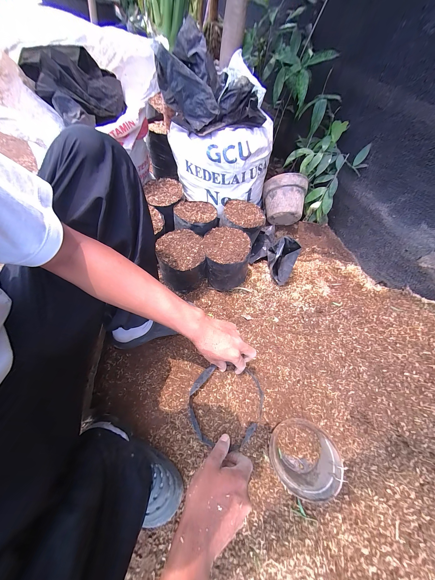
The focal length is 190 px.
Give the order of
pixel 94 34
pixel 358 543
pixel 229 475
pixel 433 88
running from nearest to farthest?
pixel 229 475, pixel 358 543, pixel 94 34, pixel 433 88

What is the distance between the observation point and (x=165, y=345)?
1.953ft

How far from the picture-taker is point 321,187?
2.564 ft

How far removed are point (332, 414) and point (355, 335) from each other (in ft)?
0.69

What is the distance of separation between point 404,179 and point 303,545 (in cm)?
101.0

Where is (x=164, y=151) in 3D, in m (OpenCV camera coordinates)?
(-0.232, -0.608, 0.849)

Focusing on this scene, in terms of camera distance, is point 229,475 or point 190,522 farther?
point 229,475

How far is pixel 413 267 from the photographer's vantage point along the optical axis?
64.9 cm

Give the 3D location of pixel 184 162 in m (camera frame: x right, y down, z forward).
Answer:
(-0.117, -0.453, 0.688)

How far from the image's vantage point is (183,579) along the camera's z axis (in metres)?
0.20

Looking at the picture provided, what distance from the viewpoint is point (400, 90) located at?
0.59 metres

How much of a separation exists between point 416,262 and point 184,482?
0.93 metres

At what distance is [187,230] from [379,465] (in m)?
0.77

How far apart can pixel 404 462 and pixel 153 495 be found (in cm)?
52.0

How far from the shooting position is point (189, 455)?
1.532ft

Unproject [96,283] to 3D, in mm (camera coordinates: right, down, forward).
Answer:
(-189, -10, 302)

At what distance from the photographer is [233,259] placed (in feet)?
1.92

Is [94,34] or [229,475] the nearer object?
[229,475]

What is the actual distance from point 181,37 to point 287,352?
2.960 feet

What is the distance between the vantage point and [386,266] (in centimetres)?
73.3

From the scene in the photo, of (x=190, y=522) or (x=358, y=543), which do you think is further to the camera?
(x=358, y=543)

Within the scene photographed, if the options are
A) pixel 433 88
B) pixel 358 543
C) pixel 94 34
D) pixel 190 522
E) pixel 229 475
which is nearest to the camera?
pixel 190 522

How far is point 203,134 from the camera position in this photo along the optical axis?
61.6 cm
